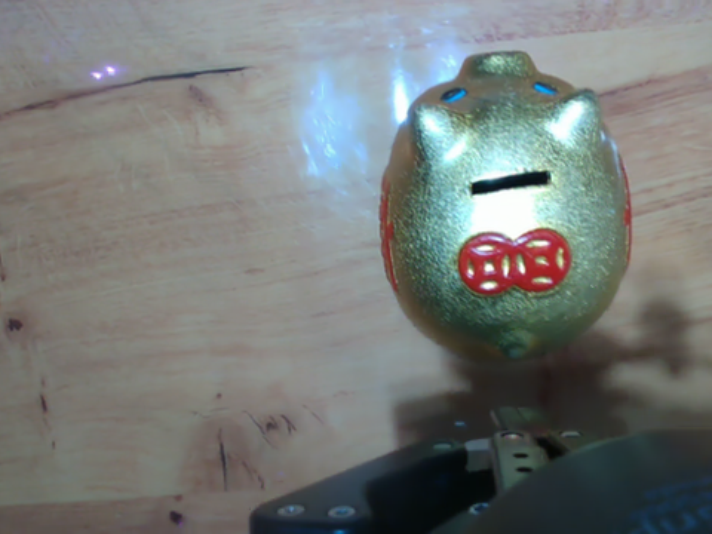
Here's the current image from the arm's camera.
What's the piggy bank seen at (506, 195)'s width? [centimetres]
Approximately 12.1 centimetres
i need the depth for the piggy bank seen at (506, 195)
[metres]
Approximately 0.303 metres
